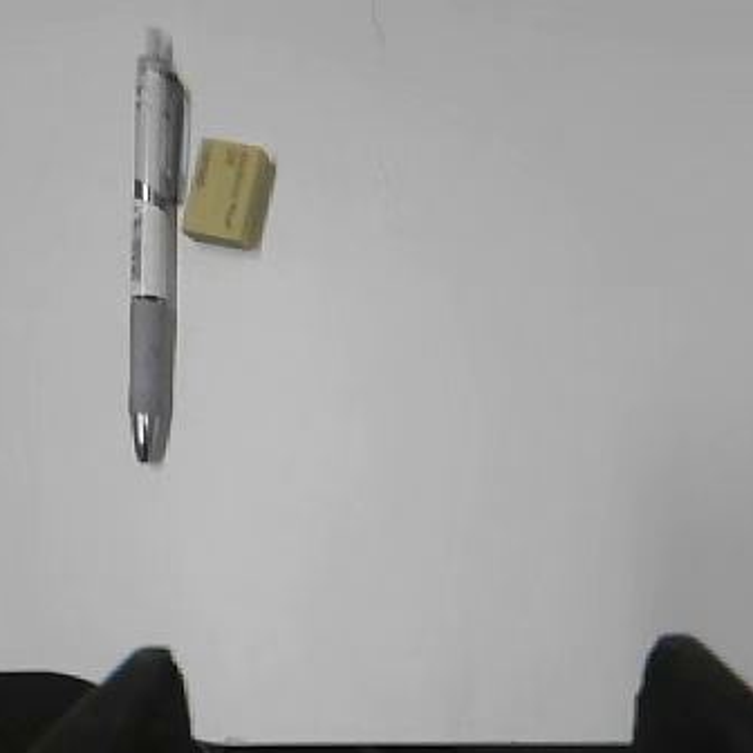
The planar move that aligns the end effector with the grey pen is 3.0 inches left and 1.8 inches up.
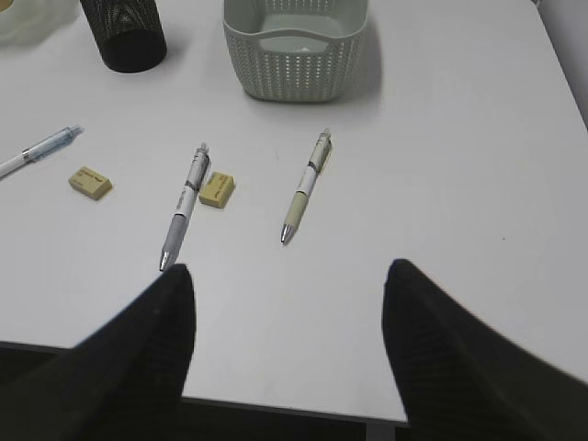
The planar move that aligns the end effector with the basket at (295, 50) is 0.4 inches right and 1.0 inches up.
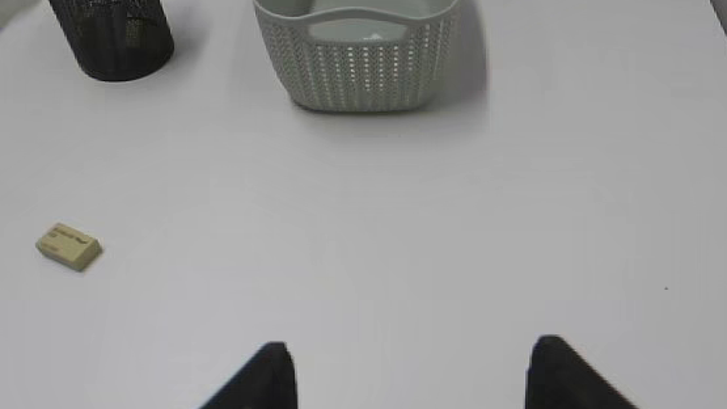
The planar move that aligns the end effector with the basket at (359, 36) is 1.3 inches left and 1.0 inches up.
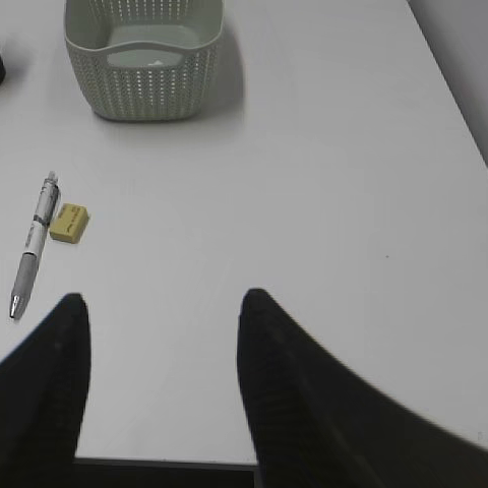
The planar move that aligns the end effector with the basket at (142, 85) is 0.6 inches left and 0.1 inches up.
